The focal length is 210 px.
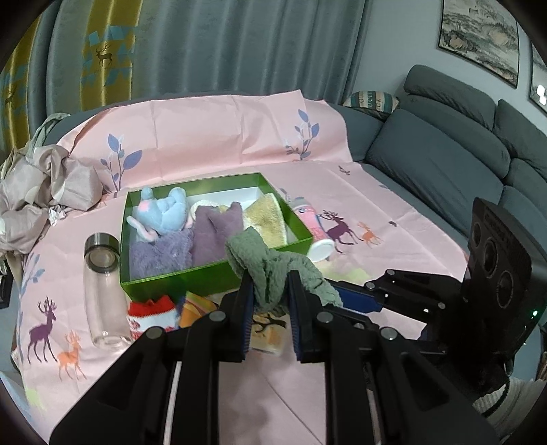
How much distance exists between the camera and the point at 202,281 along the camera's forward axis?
0.806 ft

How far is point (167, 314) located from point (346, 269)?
29.4 centimetres

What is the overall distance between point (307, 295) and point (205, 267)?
0.17m

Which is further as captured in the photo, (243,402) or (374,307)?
(243,402)

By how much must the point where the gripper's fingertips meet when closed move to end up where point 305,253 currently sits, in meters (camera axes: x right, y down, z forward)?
(0.047, 0.010, 0.184)

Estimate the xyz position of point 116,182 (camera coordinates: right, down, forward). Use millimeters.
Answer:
(-419, -108, 432)

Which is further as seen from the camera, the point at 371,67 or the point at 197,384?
the point at 371,67

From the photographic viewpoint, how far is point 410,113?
2.548 ft

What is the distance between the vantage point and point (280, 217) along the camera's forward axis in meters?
0.35

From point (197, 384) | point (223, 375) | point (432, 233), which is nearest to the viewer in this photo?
point (197, 384)

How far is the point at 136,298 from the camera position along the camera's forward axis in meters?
0.21

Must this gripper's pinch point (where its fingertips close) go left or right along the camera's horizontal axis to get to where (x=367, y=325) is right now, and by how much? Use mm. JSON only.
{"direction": "right", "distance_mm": 56}

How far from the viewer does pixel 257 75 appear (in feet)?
2.90

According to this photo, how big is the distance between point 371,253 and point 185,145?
518mm

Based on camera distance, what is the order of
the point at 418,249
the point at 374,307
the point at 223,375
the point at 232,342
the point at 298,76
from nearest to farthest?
1. the point at 232,342
2. the point at 374,307
3. the point at 223,375
4. the point at 418,249
5. the point at 298,76

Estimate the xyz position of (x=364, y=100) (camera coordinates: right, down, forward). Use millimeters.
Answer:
(508, -698, 956)

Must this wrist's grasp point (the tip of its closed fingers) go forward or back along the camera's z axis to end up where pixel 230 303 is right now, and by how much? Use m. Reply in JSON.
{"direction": "back", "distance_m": 0.040}

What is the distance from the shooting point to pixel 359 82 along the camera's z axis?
1.19m

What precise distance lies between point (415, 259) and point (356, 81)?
142.2 cm

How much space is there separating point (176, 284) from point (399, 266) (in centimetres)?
40.7

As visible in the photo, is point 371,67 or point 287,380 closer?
point 287,380

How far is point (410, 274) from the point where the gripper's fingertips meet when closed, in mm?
111

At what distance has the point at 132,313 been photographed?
18.7 centimetres

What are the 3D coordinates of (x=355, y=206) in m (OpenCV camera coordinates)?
(0.212, -0.045, 0.521)

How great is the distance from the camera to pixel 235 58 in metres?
0.78

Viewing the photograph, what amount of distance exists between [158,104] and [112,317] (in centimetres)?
51.4

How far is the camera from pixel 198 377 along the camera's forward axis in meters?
0.05
